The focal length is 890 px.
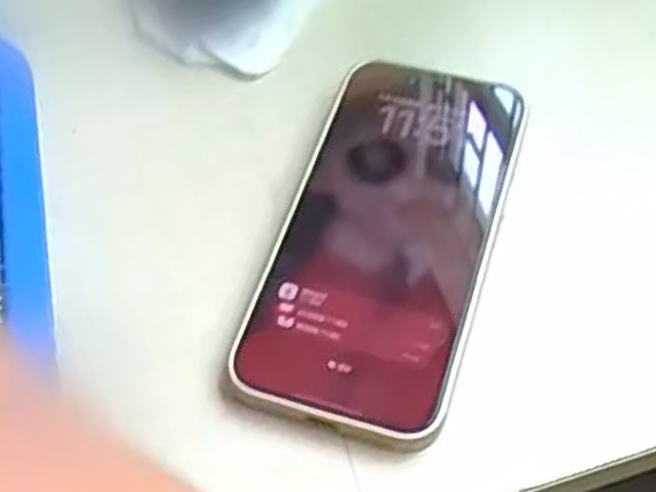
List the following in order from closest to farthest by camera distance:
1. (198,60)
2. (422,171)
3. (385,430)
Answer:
(385,430) < (422,171) < (198,60)

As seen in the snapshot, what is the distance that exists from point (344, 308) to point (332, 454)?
0.053 metres

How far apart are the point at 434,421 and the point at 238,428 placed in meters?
0.072

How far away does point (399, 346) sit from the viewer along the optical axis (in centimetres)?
31.6

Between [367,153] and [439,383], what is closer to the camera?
[439,383]

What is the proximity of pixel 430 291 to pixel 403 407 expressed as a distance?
0.154 ft

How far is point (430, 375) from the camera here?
12.16 inches

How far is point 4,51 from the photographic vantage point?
36.5 cm

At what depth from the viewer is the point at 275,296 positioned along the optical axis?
328 mm

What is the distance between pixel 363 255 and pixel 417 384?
57mm

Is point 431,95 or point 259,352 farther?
point 431,95

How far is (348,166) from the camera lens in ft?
1.181

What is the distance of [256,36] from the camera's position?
414 mm

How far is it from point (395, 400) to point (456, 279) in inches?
2.03

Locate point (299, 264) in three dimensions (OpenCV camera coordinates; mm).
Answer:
(-11, 7, 337)

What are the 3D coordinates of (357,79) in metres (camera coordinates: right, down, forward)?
(0.013, -0.072, 0.385)

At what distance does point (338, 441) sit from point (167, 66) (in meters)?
0.197

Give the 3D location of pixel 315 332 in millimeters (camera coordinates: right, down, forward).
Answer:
(-5, 31, 322)

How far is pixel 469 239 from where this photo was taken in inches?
13.24

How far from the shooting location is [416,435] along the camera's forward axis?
30.0 centimetres

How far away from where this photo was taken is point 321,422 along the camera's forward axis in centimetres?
30.7

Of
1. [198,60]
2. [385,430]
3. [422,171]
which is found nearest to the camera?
[385,430]

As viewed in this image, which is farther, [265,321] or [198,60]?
[198,60]
